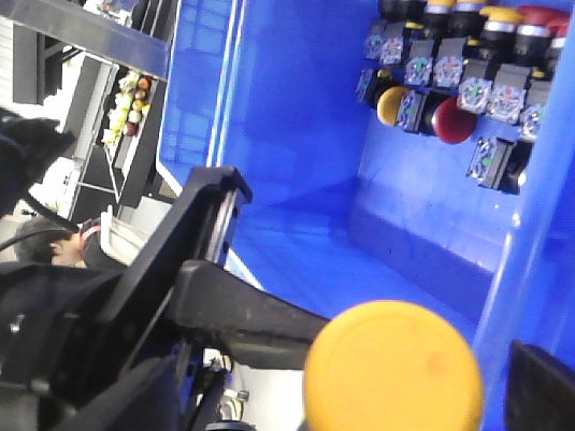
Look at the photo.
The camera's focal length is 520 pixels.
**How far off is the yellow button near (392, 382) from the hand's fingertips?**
about 2.1 cm

